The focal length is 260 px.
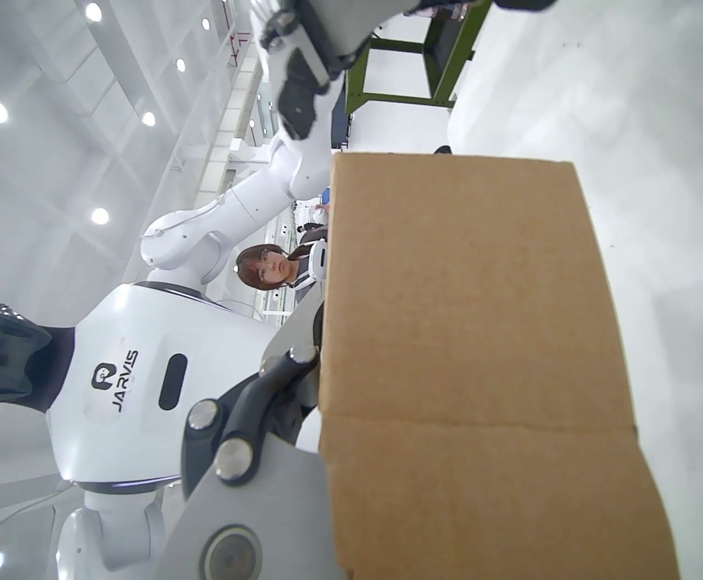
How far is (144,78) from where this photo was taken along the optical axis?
12.138 ft

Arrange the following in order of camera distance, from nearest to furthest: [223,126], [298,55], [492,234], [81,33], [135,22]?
1. [492,234]
2. [298,55]
3. [81,33]
4. [135,22]
5. [223,126]

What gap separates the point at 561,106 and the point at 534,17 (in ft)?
0.434

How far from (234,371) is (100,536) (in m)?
0.272

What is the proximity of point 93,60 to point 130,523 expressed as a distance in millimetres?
5221

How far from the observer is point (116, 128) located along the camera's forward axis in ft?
11.951

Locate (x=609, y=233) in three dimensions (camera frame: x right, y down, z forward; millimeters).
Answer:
(232, -39, 208)

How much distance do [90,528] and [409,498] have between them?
51.0 cm

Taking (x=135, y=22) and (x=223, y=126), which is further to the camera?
(x=223, y=126)

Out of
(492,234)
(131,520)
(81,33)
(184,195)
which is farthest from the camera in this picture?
(184,195)

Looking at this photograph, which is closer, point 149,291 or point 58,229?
point 149,291

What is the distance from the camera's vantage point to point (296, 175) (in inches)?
18.33

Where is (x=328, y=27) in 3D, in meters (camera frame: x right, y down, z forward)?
(-0.006, -0.122, 0.121)

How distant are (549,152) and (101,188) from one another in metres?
5.232

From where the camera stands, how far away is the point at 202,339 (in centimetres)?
37.1

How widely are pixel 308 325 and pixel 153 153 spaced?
18.513 feet

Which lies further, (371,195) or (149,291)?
(149,291)

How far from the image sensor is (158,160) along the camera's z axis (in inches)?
171.93

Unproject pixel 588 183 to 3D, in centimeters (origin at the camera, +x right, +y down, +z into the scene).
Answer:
(23.1, -8.8, 22.7)

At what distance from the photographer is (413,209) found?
7.4 cm

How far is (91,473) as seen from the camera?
0.958ft

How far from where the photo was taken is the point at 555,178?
0.243 feet

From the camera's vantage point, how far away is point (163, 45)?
153.53 inches
